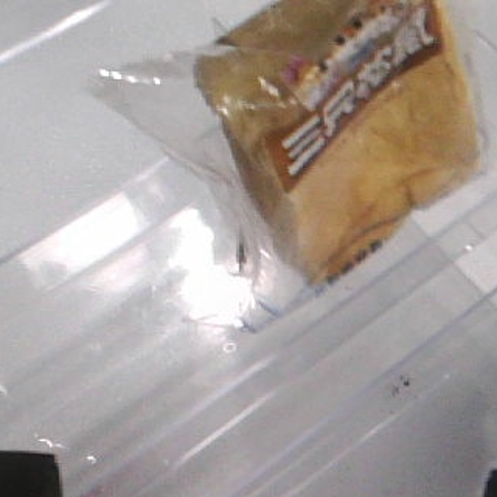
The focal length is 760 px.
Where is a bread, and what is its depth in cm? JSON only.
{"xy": [342, 101], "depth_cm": 20.6}
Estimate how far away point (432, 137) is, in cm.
23.4
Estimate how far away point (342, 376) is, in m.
0.355
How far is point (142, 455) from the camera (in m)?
0.341
